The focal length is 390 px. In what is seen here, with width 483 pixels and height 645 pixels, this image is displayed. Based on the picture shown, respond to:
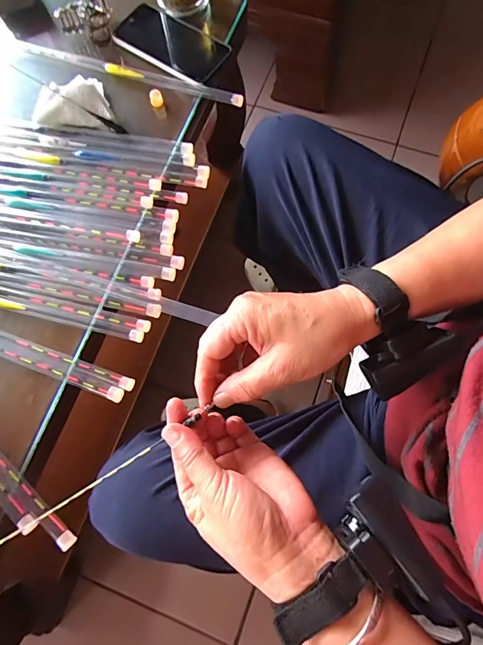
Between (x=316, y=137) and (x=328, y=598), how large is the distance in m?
0.44

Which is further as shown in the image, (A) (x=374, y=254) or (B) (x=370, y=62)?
(B) (x=370, y=62)

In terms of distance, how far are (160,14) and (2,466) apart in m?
0.65

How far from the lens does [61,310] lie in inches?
17.79

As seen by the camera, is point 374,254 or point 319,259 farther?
point 319,259

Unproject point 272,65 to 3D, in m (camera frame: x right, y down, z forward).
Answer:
(0.078, -0.645, 0.976)

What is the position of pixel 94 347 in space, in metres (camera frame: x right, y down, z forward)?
(-0.166, 0.028, 0.439)

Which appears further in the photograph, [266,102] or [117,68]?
[266,102]

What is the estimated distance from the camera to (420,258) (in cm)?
29.0

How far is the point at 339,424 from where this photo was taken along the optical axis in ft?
1.40

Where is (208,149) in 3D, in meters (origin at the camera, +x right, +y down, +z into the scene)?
(-0.076, -0.400, 0.901)

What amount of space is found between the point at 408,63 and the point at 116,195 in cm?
107.9

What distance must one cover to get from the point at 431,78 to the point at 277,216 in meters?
1.04

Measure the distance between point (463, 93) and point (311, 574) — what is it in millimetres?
1464

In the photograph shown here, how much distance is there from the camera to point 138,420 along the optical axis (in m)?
0.81

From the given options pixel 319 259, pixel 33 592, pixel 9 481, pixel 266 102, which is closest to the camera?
pixel 9 481

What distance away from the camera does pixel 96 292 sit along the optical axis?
0.45 m

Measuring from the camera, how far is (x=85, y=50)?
58.7 centimetres

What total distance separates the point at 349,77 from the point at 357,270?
1128 mm

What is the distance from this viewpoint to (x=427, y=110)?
1.25 meters

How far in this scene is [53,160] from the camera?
50.2 centimetres

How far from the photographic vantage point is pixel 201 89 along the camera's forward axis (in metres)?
0.53

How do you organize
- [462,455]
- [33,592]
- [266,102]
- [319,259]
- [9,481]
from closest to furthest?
1. [462,455]
2. [9,481]
3. [319,259]
4. [33,592]
5. [266,102]
